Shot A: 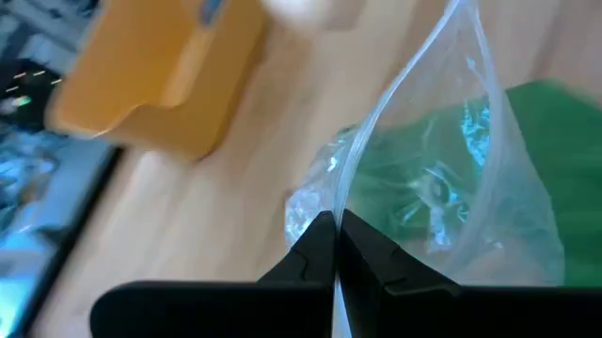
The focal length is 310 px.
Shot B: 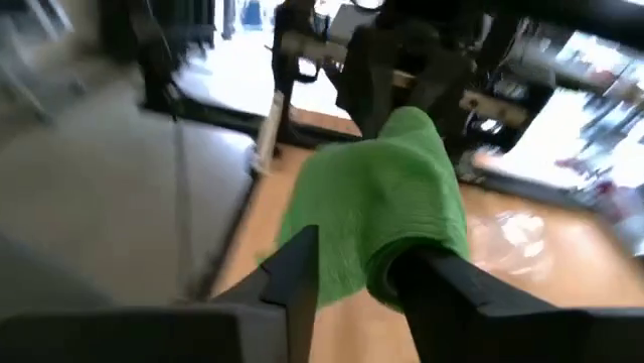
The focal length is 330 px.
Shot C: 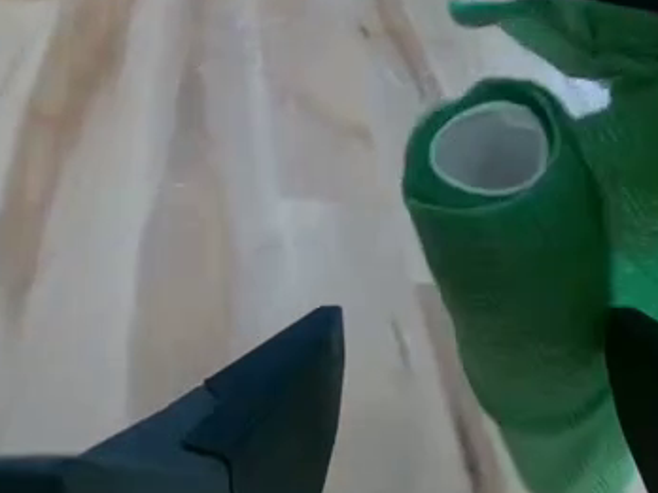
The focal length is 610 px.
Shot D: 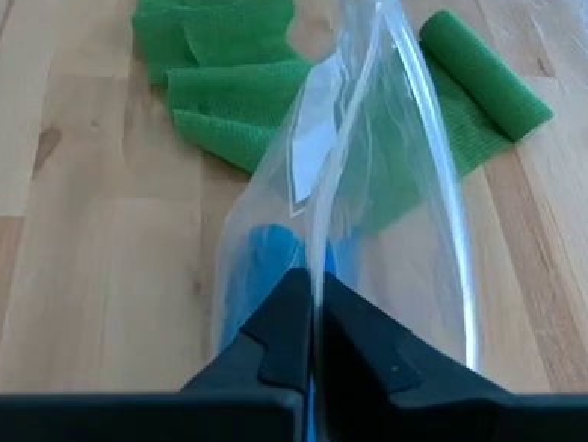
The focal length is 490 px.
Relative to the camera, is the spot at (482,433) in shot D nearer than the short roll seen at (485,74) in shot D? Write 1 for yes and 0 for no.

1

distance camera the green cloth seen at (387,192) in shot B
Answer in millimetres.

94 mm.

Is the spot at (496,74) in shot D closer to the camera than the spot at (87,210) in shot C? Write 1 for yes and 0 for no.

0

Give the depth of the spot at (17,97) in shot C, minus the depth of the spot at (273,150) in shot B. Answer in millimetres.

-389 mm.

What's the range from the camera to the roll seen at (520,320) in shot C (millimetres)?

94 mm.

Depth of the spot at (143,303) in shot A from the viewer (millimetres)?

34 mm.

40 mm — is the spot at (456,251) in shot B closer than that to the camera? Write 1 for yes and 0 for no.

0

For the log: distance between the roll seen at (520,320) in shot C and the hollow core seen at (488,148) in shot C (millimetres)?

28 mm.

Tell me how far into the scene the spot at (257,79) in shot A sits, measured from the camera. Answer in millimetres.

381 mm.

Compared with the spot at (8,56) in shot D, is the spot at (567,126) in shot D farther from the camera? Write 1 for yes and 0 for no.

1

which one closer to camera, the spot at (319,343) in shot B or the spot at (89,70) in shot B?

The spot at (319,343) in shot B.

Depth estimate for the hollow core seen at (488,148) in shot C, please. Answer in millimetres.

90 mm.

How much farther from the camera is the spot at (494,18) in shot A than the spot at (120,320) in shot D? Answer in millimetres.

35 mm.

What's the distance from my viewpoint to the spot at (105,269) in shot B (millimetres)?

1164 mm.

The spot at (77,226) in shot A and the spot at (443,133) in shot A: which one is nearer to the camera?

The spot at (443,133) in shot A.

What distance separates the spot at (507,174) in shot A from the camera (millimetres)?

208 mm.

